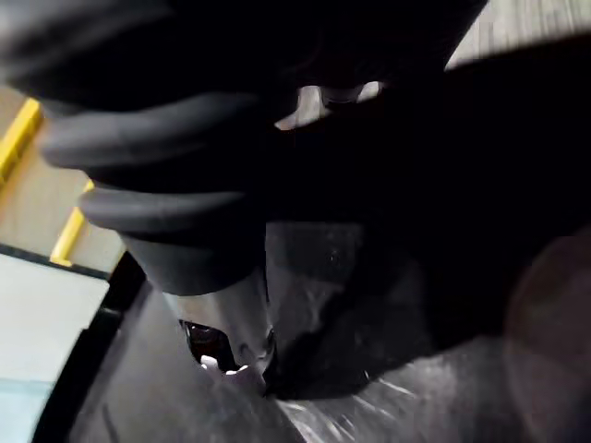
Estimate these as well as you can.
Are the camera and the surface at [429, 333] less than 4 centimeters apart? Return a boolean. False
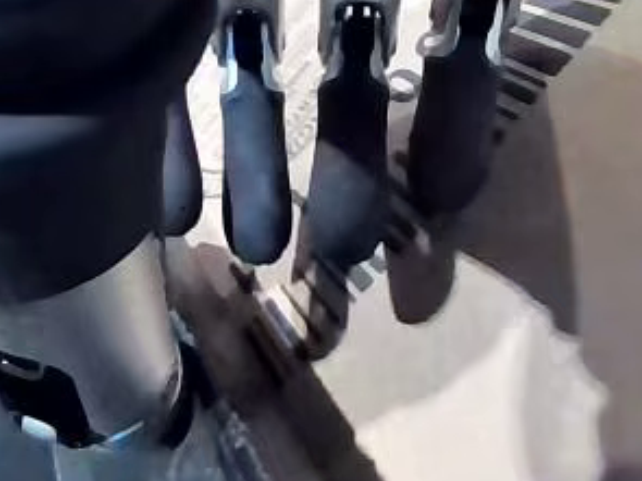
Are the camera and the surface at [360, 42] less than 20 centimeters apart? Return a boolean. True
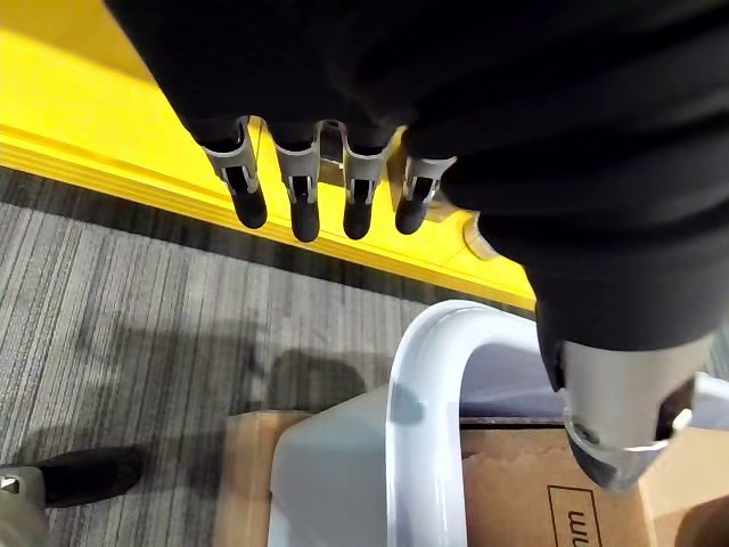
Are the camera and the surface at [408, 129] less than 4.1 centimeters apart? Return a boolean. False
